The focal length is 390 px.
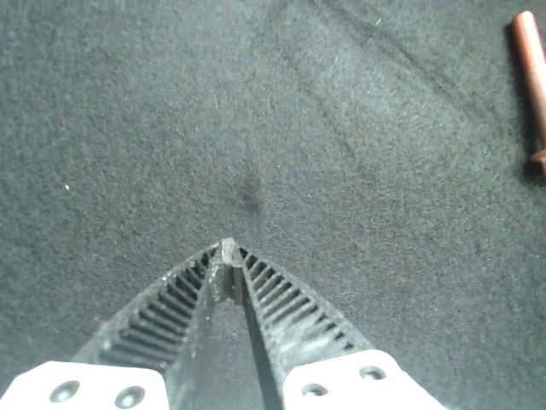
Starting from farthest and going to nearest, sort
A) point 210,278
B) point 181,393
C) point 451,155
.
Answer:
1. point 451,155
2. point 210,278
3. point 181,393

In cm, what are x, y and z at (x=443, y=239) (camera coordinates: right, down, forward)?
(7.5, 1.7, 16.4)

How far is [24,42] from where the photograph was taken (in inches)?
5.76

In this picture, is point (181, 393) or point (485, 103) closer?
point (181, 393)

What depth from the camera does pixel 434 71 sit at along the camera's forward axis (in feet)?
0.571

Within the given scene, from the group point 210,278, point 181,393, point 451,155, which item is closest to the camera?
point 181,393

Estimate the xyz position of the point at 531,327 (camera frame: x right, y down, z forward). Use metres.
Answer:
(0.114, 0.054, 0.165)

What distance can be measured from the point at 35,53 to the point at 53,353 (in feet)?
0.359

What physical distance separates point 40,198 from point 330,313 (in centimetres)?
11.1

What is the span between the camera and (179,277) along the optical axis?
0.105 m

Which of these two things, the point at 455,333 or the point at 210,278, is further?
the point at 455,333

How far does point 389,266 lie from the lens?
6.22 inches

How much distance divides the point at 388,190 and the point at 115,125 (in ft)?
0.368

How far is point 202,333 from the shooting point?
9.8cm

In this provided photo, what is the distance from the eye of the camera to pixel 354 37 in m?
0.170

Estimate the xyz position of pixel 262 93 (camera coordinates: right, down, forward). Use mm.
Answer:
(-1, -44, 159)

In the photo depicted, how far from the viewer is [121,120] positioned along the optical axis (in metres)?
0.149

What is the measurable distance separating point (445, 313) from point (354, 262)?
0.044 metres

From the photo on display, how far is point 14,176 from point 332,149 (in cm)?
12.0

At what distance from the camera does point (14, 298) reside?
13.4 centimetres

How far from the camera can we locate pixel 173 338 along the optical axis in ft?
0.285

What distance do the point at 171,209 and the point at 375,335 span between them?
0.094 meters

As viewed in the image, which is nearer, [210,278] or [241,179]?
[210,278]
